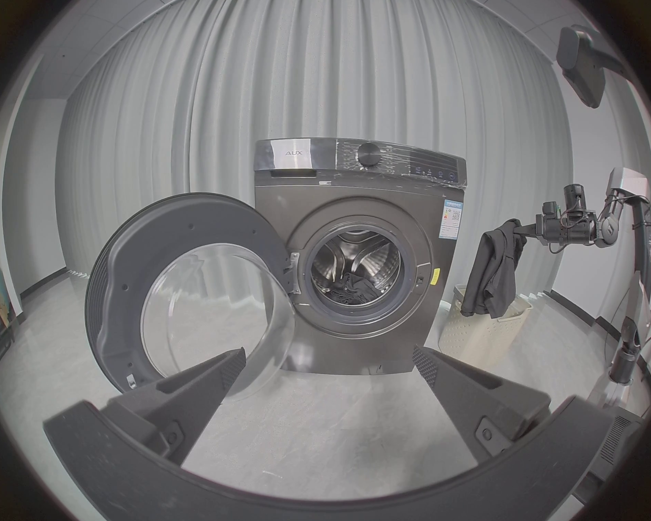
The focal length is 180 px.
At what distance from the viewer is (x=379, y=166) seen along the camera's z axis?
40.1 centimetres

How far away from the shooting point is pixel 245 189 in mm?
934

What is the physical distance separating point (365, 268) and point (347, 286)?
13.9cm

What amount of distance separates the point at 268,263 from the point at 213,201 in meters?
0.185

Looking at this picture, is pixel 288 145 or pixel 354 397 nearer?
pixel 288 145

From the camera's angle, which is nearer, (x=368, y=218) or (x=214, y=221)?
(x=214, y=221)

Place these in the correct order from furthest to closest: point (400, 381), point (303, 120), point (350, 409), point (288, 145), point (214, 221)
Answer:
point (303, 120), point (400, 381), point (350, 409), point (288, 145), point (214, 221)

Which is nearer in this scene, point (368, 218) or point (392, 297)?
point (368, 218)

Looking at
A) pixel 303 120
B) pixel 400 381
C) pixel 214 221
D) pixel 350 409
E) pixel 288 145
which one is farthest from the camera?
pixel 303 120

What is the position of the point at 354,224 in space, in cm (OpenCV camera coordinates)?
(7.7, -9.5, 46.6)

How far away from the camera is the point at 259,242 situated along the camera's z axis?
0.363m

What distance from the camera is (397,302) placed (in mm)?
546

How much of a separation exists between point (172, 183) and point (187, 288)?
1.093 meters

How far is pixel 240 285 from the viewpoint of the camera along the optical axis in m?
0.344

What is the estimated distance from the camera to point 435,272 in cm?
49.8

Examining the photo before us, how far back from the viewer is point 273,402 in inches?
21.40

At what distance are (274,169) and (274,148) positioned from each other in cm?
6.0

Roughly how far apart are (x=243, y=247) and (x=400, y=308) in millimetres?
501

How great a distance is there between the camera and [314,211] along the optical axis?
0.465m

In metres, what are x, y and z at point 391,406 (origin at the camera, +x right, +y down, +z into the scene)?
(0.251, 0.557, 0.536)

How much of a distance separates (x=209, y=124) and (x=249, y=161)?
359 mm

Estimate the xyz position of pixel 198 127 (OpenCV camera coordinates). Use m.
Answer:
(-0.744, -0.781, 0.748)

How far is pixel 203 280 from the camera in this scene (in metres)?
0.268
